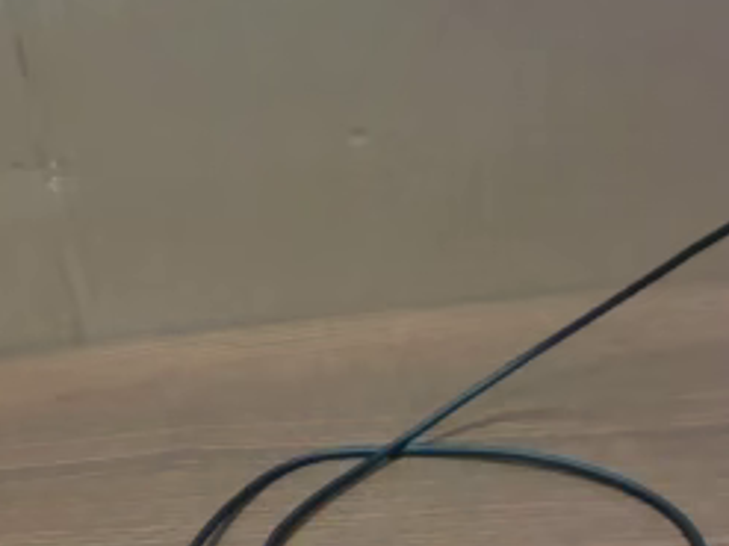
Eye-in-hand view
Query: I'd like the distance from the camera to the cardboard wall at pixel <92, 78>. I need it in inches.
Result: 22.9
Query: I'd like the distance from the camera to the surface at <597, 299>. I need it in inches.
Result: 24.9
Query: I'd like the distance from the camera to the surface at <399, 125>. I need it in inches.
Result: 23.8
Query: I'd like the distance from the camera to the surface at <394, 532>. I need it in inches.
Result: 16.4
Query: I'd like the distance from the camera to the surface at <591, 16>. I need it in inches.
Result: 23.3
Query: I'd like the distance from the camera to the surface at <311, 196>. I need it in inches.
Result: 24.2
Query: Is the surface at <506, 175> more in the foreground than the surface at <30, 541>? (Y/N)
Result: N
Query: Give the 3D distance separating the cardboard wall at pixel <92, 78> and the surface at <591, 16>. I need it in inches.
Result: 11.3
